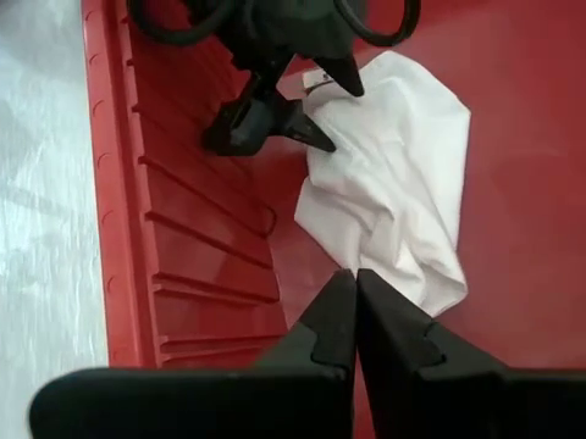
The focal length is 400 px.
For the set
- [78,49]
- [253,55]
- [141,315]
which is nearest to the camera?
[141,315]

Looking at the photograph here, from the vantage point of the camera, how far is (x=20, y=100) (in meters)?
0.52

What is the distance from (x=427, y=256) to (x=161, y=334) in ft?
0.58

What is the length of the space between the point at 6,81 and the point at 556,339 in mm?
684

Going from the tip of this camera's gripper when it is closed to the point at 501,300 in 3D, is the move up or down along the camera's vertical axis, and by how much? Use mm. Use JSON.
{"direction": "down", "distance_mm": 43}

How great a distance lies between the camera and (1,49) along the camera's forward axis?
21.94 inches

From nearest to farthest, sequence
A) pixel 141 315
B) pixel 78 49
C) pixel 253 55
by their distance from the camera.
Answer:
pixel 141 315 < pixel 253 55 < pixel 78 49

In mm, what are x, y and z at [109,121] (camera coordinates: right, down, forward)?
(-96, -52, 213)

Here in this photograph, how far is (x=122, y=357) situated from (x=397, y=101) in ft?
0.91

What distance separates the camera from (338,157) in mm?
315

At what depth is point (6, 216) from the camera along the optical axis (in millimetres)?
478

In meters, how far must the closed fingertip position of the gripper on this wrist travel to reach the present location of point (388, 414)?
0.04

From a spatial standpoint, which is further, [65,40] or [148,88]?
[65,40]

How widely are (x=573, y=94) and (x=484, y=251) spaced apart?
162 mm

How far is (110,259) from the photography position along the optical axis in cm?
19.0

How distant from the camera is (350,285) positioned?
93mm

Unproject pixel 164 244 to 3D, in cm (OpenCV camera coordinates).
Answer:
(-6.6, 1.3, 20.8)

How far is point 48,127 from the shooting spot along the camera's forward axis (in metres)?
0.50

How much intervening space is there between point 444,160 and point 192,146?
19.4cm

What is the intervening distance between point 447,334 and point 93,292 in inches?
17.17

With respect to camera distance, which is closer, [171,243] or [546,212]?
[171,243]

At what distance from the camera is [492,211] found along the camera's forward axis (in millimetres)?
313

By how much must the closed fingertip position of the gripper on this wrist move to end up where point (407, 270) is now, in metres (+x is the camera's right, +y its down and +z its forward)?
(0.063, 0.016, 0.162)

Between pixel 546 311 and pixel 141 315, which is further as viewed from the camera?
pixel 546 311

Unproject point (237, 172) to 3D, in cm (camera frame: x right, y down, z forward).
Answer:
(-4.6, -4.0, 33.6)

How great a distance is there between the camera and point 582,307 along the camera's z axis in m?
0.28

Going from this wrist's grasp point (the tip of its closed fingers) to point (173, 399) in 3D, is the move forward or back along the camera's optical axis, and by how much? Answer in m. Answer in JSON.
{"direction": "back", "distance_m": 0.073}
